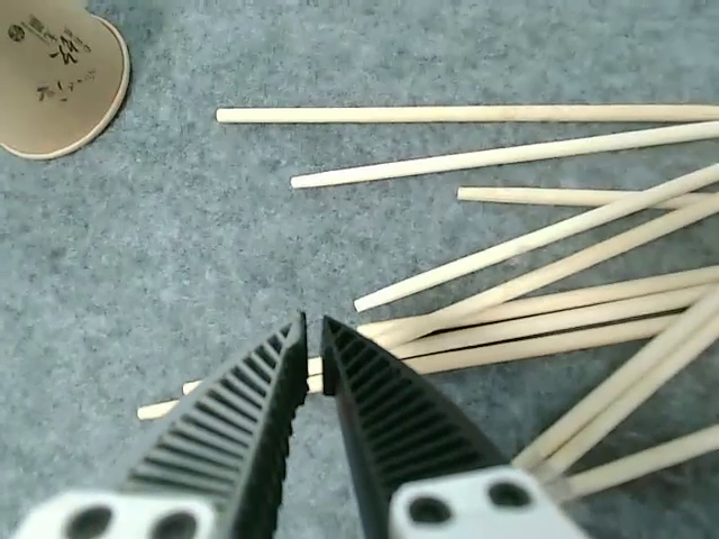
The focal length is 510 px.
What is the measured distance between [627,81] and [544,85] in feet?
0.088

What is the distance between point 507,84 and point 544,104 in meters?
0.015

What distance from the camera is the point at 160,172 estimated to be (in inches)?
7.73

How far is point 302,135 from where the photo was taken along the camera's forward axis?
0.619ft

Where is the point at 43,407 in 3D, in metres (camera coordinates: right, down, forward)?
(-0.107, 0.050, 0.179)

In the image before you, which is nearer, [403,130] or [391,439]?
[391,439]

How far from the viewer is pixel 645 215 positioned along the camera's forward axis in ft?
0.525

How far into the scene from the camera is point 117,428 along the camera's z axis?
0.565ft

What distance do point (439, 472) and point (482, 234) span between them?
100 millimetres

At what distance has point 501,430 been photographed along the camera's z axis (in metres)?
0.154

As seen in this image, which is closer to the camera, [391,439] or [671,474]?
[391,439]

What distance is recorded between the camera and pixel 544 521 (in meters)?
0.071

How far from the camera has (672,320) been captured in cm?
14.8

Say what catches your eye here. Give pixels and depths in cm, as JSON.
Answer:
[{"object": "brown paper cup", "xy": [51, 79], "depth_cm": 18.9}]

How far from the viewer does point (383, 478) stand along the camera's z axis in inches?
3.19

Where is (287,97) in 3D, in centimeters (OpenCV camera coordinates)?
(-2.3, -6.3, 19.4)

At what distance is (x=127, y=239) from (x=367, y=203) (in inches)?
3.58
